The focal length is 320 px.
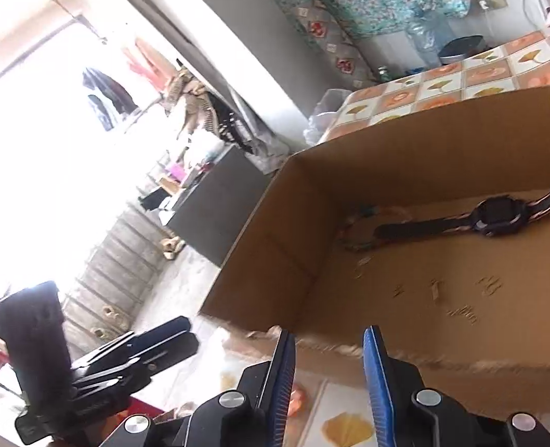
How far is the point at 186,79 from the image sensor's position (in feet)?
6.469

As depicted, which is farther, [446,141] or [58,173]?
[58,173]

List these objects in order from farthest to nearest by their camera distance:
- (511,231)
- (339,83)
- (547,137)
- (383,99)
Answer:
(339,83)
(383,99)
(511,231)
(547,137)

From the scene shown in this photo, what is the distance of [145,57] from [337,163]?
2.425 metres

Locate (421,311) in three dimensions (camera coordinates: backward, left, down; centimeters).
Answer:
(-25.0, -12.7, 7.6)

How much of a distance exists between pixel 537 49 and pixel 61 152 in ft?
8.970

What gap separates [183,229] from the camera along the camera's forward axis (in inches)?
62.08

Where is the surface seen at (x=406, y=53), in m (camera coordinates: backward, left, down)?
(-1.700, -0.770, -1.106)

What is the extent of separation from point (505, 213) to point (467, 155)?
0.066m

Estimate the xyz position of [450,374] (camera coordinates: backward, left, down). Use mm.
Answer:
(-113, -75, 65)

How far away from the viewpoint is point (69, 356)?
0.225 metres

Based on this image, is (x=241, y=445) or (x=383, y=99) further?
(x=383, y=99)

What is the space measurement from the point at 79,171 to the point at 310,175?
240.8cm

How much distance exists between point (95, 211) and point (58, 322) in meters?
2.351

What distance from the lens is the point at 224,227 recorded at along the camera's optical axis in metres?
1.678

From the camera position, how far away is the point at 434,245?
11.20 inches

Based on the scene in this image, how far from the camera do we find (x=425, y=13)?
136.3 centimetres

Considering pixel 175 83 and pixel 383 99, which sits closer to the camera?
pixel 383 99

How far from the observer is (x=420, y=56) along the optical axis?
1564 mm

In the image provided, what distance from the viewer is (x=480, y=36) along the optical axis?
116.7 cm

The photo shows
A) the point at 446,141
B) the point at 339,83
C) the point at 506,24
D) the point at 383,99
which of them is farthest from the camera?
the point at 339,83

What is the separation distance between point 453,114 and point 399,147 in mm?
70

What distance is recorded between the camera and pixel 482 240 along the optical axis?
0.811ft
